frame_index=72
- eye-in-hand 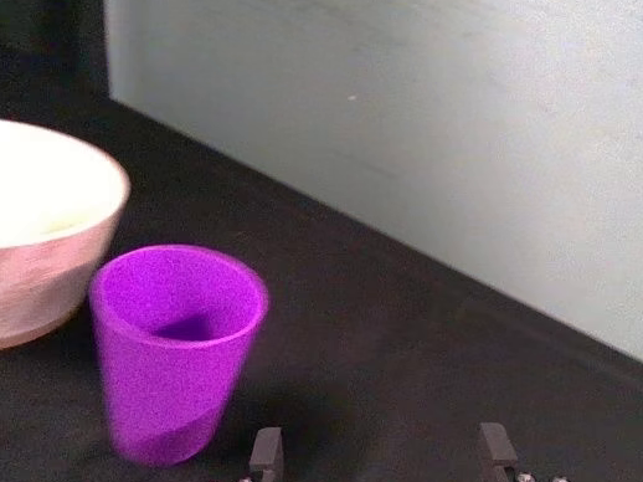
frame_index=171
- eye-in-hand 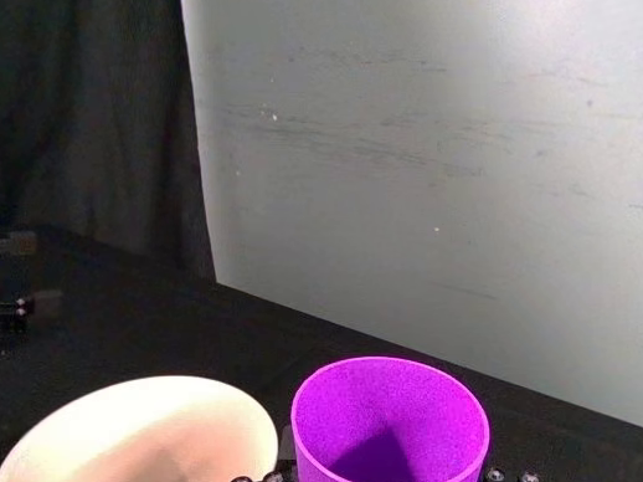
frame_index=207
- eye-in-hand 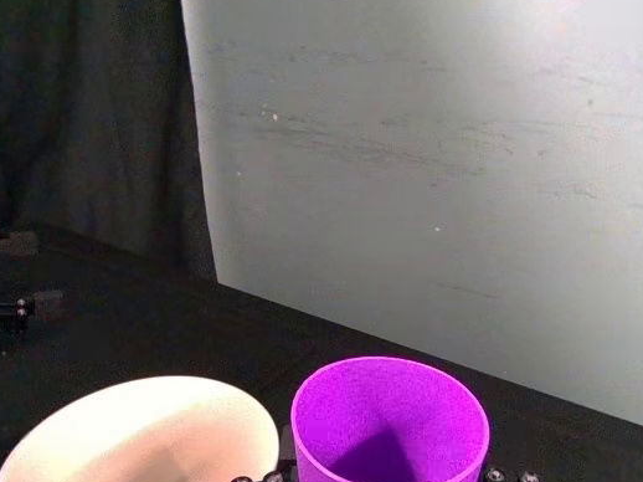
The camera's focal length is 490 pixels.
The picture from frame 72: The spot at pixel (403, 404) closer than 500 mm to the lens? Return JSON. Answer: {"estimate": true}
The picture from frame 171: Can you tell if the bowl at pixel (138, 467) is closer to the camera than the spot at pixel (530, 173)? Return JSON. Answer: {"estimate": true}
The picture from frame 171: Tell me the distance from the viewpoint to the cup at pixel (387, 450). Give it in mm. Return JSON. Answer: {"estimate_mm": 156}
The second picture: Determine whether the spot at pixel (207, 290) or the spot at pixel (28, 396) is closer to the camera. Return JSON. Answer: {"estimate": "spot at pixel (28, 396)"}
